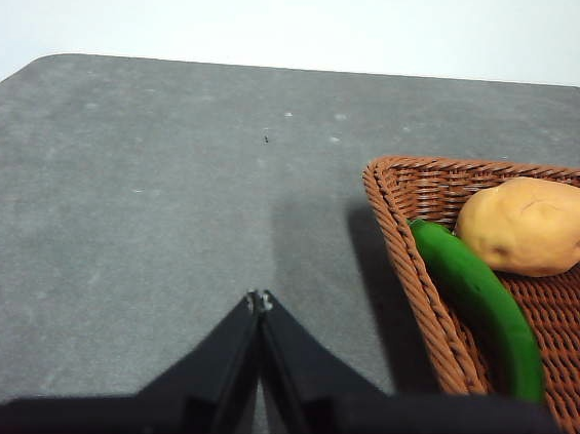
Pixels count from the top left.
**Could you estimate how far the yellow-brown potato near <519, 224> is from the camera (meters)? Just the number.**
0.293

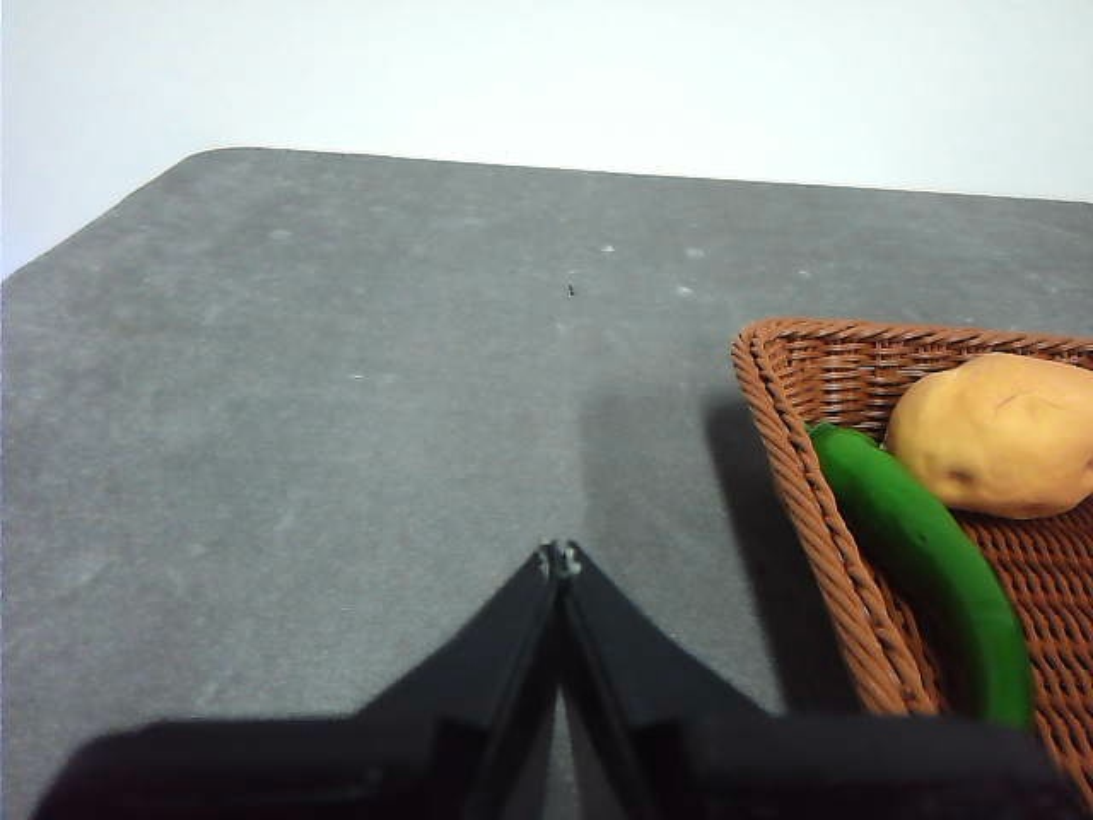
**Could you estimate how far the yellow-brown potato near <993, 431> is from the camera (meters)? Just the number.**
0.293

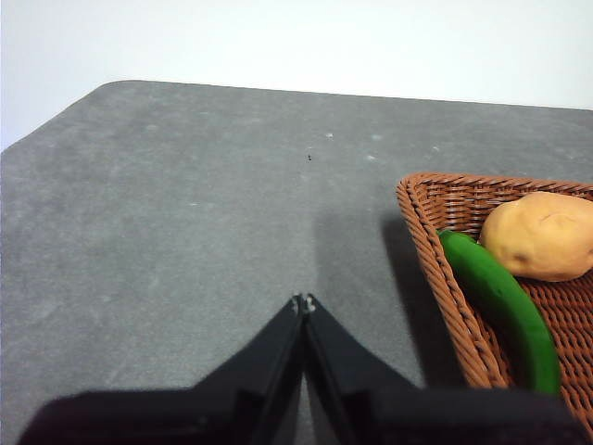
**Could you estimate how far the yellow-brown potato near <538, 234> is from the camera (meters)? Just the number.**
0.292

